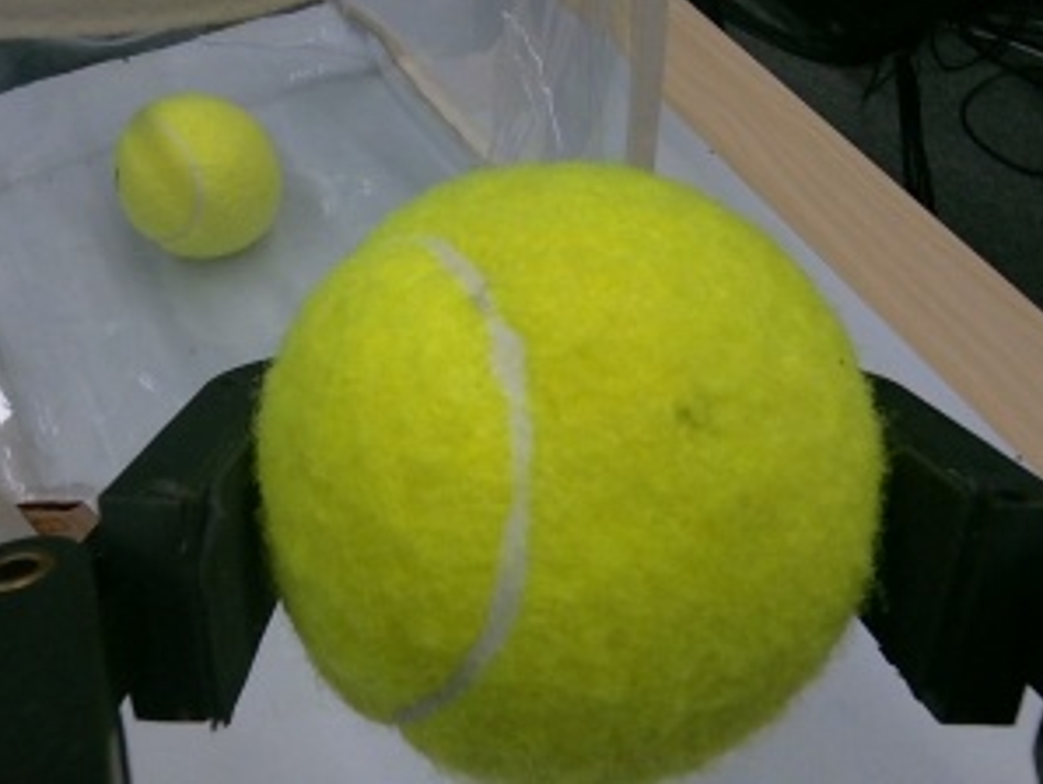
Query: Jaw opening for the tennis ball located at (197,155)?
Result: I'd say 0.063 m.
